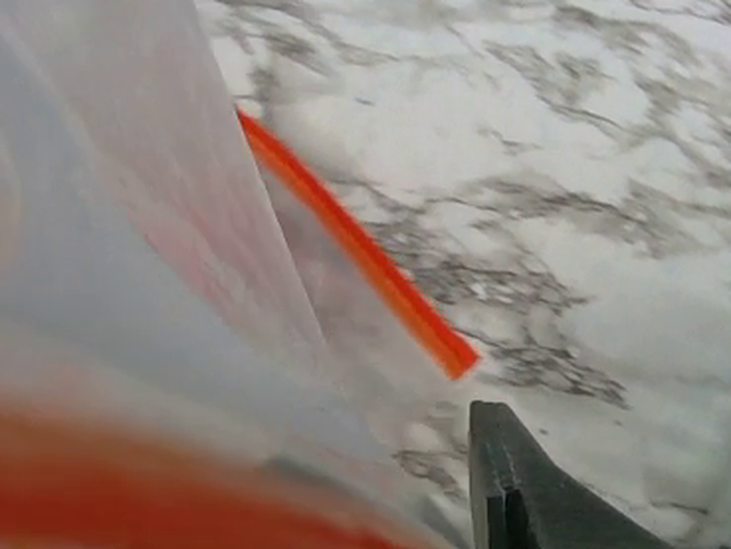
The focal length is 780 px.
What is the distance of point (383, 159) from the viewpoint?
0.42 meters

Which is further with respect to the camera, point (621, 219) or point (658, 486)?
point (621, 219)

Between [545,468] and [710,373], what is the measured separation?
29.6cm

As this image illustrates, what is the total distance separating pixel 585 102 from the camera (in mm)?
427

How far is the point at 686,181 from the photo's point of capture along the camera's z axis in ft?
1.32

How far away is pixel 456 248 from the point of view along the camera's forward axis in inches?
15.63

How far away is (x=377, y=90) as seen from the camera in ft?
1.44

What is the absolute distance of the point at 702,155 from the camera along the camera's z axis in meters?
0.41

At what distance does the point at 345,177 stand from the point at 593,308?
0.15 m

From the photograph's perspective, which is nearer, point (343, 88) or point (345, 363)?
point (345, 363)

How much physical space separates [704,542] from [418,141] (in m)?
0.24

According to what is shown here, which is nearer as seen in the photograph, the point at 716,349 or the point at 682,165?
the point at 716,349

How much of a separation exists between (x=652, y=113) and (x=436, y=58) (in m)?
0.12

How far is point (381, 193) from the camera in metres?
0.41

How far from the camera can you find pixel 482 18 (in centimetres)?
45.5

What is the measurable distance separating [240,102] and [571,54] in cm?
18.7

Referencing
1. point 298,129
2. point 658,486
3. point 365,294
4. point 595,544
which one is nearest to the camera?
point 595,544

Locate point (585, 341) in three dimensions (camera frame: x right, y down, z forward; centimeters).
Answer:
(10.7, 3.3, 37.2)

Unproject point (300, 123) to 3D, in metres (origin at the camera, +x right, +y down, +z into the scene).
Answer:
(-0.034, -0.081, 0.433)

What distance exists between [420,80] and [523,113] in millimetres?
61

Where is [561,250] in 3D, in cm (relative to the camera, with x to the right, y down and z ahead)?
(10.0, -1.2, 39.2)

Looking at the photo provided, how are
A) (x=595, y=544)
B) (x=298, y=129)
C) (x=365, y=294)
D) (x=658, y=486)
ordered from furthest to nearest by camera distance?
(x=298, y=129), (x=365, y=294), (x=658, y=486), (x=595, y=544)

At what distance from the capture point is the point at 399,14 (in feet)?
1.51
